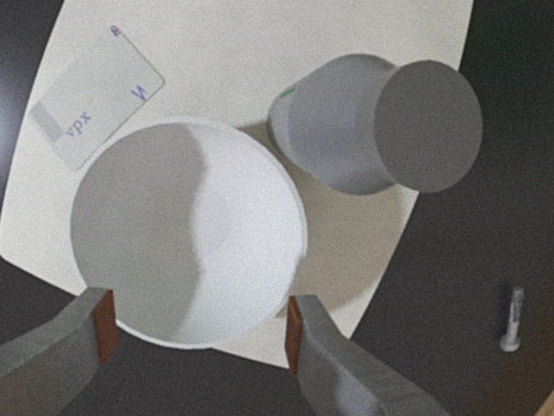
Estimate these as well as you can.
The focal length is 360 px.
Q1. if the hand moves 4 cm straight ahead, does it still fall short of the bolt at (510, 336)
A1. yes

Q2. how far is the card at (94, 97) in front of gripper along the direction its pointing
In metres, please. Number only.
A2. 0.099

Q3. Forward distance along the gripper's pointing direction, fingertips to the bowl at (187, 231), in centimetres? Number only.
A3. 9.7

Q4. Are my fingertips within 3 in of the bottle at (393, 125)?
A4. no

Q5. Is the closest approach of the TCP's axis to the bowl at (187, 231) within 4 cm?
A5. yes

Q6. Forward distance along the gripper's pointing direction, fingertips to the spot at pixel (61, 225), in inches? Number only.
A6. 4.0

